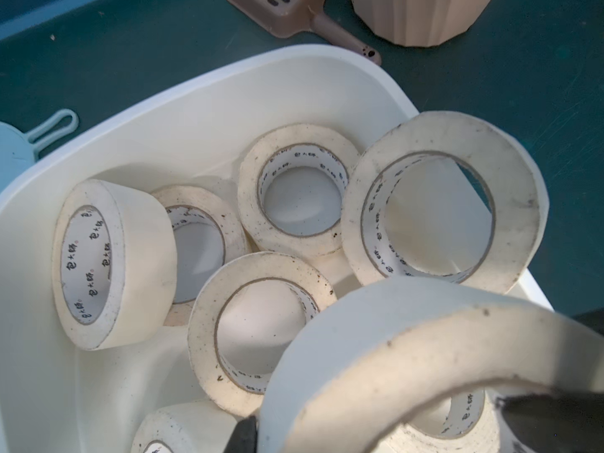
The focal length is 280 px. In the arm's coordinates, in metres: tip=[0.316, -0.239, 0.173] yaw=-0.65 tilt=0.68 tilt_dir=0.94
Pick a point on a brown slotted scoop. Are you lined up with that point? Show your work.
Brown slotted scoop: at (289, 13)
Where the gripper would land if lowered straight down: (301, 412)
Gap right in the image ≈ -0.014 m
Gap up in the image ≈ 0.321 m
Image right, in the arm's axes = (cos(yaw), sin(yaw)) = (cos(-0.65), sin(-0.65)) = (0.796, -0.605)
Image up, in the arm's axes = (-sin(yaw), cos(yaw)) = (0.605, 0.796)
Move = gap right · image right + gap up · image up = -0.014 · (0.796, -0.605) + 0.321 · (0.605, 0.796) = (0.183, 0.264) m
New position = tip + move = (0.316, -0.239) + (0.183, 0.264) = (0.499, 0.025) m
Length of the move = √(0.183² + 0.264²) = 0.321 m
Lined up (within 0.02 m)? 0.321 ≥ 0.02, so no
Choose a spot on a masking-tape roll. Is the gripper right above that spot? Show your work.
Masking-tape roll: at (113, 264)
Where the gripper would land if lowered straight down: (301, 412)
Gap right in the image ≈ -0.120 m
Gap up in the image ≈ 0.061 m
Image right, in the arm's axes = (cos(yaw), sin(yaw)) = (cos(-0.65), sin(-0.65)) = (0.796, -0.605)
Image up, in the arm's axes = (-sin(yaw), cos(yaw)) = (0.605, 0.796)
Move = gap right · image right + gap up · image up = -0.120 · (0.796, -0.605) + 0.061 · (0.605, 0.796) = (-0.059, 0.121) m
New position = tip + move = (0.316, -0.239) + (-0.059, 0.121) = (0.257, -0.118) m
Length of the move = √((-0.059)² + 0.121²) = 0.135 m
Lined up (within 0.02 m)? 0.135 ≥ 0.02, so no
